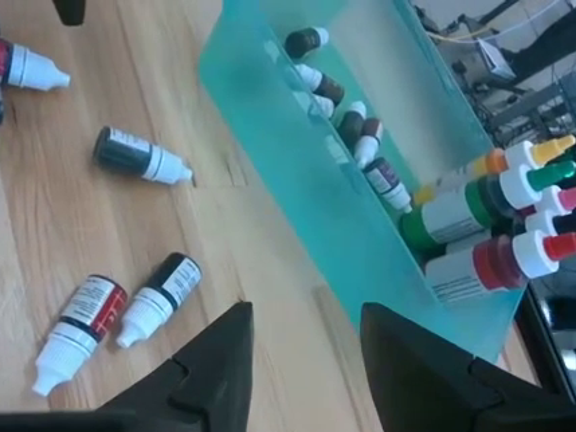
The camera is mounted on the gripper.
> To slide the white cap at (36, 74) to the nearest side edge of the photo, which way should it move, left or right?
left
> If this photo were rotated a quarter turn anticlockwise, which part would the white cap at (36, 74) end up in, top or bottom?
bottom
